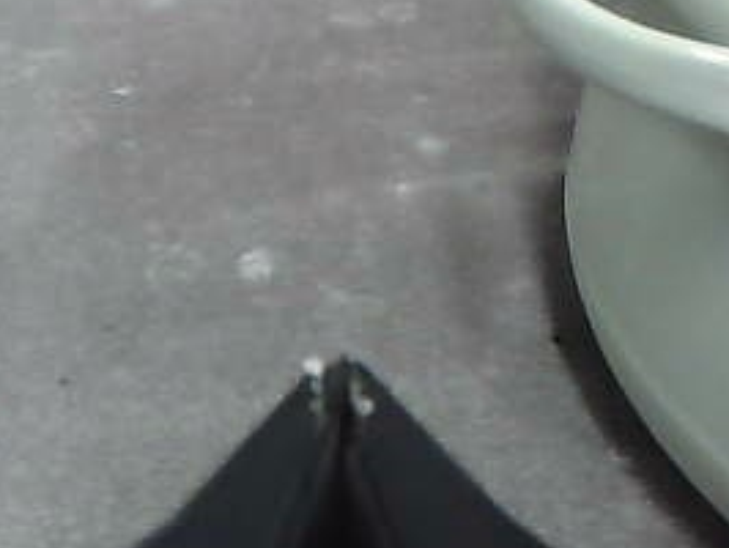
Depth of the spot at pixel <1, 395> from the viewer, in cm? approximately 28.3 cm
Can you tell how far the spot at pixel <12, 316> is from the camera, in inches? approximately 11.9 in
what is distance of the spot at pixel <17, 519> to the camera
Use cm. approximately 25.8 cm
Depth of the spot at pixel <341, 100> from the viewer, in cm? approximately 38.4 cm
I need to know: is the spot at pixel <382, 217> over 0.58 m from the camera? no
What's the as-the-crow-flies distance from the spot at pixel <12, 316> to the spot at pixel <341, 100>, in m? approximately 0.130 m
